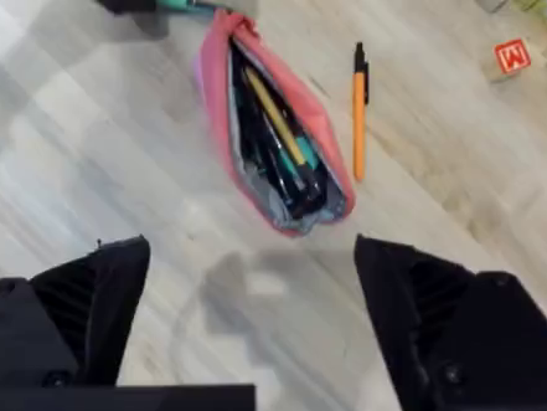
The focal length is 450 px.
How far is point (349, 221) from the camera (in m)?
0.48
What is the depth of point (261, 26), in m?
0.49
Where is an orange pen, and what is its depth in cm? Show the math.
Location: (359, 106)
Edges: (360, 41), (360, 180)
Apparent size = 180 - 41 = 139 px
Actual size ≈ 14.6 cm
Depth = focal length × actual size / apparent size = 450 × 14.6 / 139 = 47.3 cm
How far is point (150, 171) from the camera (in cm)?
48.4
